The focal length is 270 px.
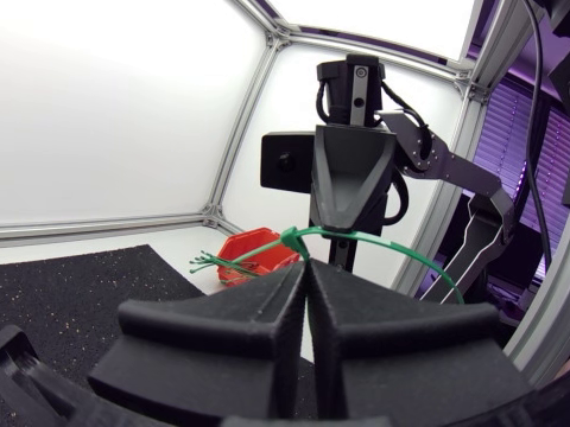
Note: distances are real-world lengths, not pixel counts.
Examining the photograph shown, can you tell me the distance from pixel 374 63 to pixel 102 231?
2.392 ft

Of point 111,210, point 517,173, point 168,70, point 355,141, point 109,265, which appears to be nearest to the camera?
point 355,141

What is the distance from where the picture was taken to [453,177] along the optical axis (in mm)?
295

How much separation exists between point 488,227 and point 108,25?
34.08 inches

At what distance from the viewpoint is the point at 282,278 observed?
8.2 cm

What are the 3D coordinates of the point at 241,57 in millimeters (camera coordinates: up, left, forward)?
(532, 159, 808)

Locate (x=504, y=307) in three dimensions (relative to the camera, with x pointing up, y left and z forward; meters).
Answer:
(-0.572, -1.215, 1.083)

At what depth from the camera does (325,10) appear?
1.977 ft

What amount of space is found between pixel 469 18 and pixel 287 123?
66.3cm

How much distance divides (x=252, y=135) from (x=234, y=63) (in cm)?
27.4

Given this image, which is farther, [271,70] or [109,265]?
[271,70]

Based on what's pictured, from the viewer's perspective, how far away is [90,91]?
1.478 feet

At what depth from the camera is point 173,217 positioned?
84.6cm

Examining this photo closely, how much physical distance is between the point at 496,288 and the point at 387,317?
1.94 meters

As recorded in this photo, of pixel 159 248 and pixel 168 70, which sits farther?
pixel 159 248

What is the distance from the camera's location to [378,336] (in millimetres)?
37

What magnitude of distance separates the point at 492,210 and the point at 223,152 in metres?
0.87

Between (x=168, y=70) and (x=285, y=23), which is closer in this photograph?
(x=168, y=70)

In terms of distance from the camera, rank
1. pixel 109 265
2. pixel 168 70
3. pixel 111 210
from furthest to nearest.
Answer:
pixel 111 210, pixel 168 70, pixel 109 265

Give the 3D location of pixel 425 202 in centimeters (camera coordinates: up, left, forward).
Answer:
(2.8, -41.2, 71.6)

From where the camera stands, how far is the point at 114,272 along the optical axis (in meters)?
0.49

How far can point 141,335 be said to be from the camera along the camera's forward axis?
4.1 cm

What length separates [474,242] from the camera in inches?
14.55
